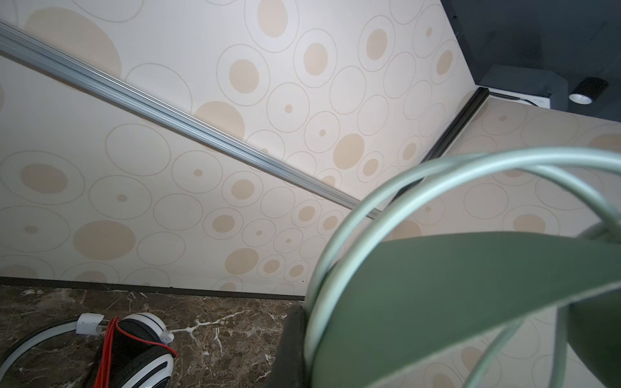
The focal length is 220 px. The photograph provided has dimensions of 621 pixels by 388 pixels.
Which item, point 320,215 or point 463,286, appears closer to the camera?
point 463,286

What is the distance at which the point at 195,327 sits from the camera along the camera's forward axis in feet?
1.791

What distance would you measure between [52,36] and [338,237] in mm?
501

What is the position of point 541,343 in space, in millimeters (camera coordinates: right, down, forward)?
(521, 313, 484)

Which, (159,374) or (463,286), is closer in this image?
(463,286)

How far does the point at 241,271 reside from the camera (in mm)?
707

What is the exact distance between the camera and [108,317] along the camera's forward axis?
46.2 cm

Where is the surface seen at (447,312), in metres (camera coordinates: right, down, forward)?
(0.035, 0.028, 0.055)

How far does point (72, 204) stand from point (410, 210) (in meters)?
0.615

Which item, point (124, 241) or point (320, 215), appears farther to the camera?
point (320, 215)

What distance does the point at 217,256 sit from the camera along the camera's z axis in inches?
25.09

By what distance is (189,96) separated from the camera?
1.365 feet

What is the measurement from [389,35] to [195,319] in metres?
0.815

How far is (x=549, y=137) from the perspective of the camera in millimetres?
575

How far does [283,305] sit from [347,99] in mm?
664

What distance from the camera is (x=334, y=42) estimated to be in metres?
0.471

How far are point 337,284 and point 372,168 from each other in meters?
0.683

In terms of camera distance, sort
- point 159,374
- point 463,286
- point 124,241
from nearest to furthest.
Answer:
point 463,286, point 159,374, point 124,241

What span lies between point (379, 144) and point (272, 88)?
0.366 m

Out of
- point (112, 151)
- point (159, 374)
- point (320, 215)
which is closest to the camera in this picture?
point (159, 374)

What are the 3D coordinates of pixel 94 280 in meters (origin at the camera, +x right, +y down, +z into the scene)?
(-0.507, 0.192, 0.515)

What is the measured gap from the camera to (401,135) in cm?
68.7

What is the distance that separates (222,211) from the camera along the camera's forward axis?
57.3 cm
